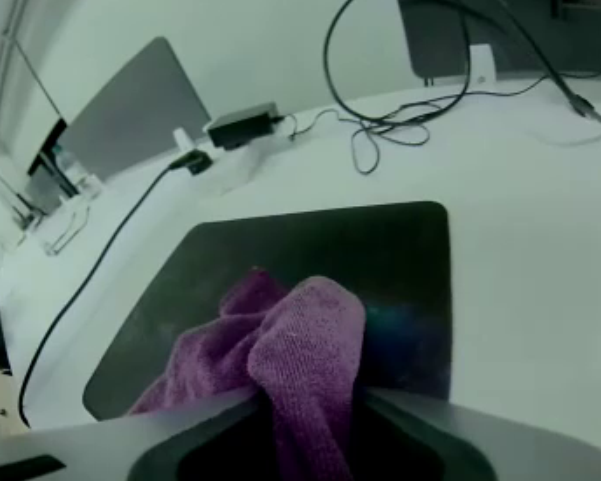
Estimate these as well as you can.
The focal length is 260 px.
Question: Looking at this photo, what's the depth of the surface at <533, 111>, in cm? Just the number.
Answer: 22.0

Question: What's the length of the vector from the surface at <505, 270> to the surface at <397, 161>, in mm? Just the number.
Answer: 149

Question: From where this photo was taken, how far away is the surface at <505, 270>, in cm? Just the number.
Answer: 12.2

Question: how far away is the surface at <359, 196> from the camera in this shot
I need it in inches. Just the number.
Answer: 8.7

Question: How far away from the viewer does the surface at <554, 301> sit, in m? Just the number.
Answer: 0.098

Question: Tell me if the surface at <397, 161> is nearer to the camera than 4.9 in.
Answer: Nope.

